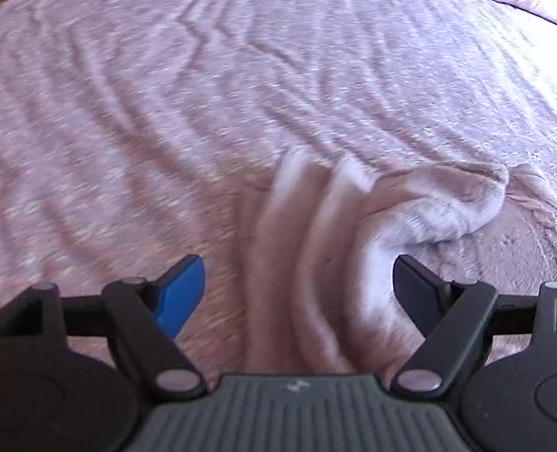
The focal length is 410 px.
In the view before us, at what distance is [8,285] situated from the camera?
22.9 cm

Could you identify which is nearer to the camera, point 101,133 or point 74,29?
point 101,133

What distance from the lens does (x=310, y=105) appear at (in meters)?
0.418

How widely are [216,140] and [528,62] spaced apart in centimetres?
65.0

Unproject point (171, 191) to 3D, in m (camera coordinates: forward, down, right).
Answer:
(0.308, -0.025, -0.081)

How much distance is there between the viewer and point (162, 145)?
1.104 feet

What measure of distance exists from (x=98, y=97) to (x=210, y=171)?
0.544 feet

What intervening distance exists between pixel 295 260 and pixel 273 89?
0.247 m

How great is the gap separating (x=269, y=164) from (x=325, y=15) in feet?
1.371

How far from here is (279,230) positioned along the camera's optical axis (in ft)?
0.883

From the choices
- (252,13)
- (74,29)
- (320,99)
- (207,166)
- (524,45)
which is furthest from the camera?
(524,45)

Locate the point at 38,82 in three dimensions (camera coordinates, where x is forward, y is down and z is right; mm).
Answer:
(387, -150, -275)

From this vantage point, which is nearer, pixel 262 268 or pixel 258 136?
pixel 262 268

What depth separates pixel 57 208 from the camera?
28.0 centimetres

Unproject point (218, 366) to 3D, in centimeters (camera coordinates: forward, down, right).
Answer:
(22.2, 8.0, -3.4)

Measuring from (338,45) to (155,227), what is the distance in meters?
0.399

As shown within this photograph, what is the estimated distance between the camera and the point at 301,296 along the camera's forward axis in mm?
235

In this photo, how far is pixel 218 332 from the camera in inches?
9.31

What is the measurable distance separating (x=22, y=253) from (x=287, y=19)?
0.523 meters

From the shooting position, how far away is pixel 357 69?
0.490 meters

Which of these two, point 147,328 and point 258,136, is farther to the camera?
point 258,136

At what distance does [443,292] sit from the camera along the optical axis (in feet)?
0.339

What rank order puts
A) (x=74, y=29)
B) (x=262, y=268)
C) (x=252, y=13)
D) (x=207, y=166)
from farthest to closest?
(x=252, y=13)
(x=74, y=29)
(x=207, y=166)
(x=262, y=268)
